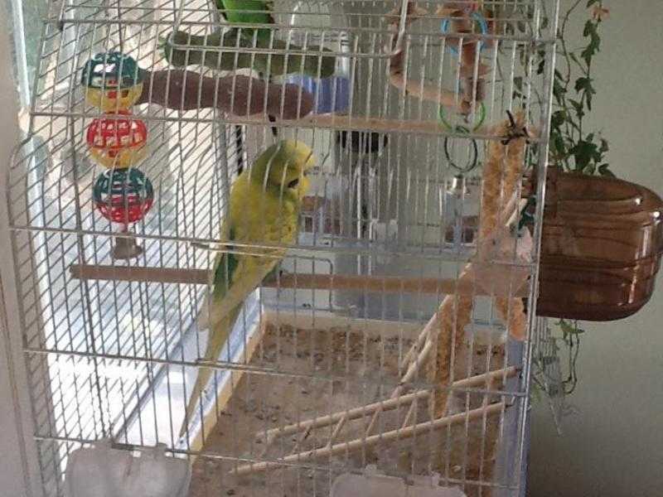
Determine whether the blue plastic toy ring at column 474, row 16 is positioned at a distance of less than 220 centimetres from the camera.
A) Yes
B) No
A)
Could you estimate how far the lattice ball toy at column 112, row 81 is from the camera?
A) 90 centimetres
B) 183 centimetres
A)
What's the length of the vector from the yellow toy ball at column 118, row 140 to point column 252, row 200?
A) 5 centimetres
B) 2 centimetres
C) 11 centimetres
C)
